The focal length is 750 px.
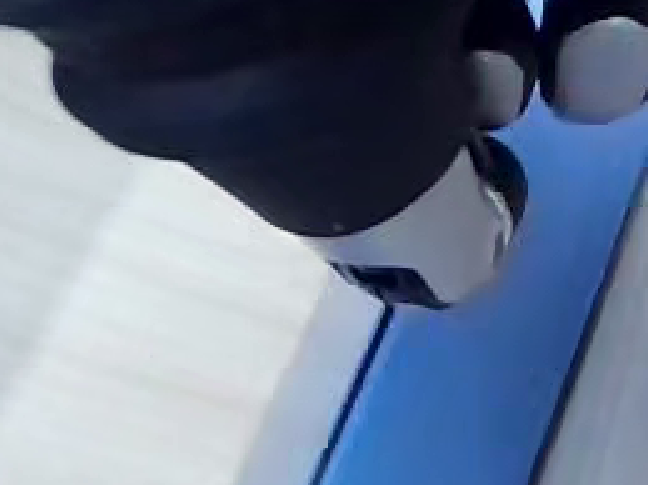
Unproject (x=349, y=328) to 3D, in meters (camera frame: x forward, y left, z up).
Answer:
(0.185, -0.007, -0.021)

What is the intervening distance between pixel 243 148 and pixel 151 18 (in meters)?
0.02

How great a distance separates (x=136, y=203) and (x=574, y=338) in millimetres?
288

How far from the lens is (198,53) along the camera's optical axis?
0.06 metres

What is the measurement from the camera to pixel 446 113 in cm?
7.6

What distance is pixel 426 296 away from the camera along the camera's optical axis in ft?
0.32

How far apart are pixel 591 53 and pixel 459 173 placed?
0.125ft

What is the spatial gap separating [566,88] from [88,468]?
1.109 feet

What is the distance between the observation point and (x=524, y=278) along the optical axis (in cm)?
17.2

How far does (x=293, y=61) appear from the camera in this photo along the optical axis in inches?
2.45

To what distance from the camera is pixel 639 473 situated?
0.15 metres

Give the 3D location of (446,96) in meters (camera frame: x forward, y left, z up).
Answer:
(0.074, -0.012, 0.015)

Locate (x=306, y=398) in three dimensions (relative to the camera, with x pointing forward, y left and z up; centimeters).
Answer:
(19.8, 0.4, -4.0)

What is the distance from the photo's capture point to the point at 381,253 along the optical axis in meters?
0.09

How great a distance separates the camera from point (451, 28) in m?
0.07

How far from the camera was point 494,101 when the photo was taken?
10.6cm

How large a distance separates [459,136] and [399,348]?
0.09m
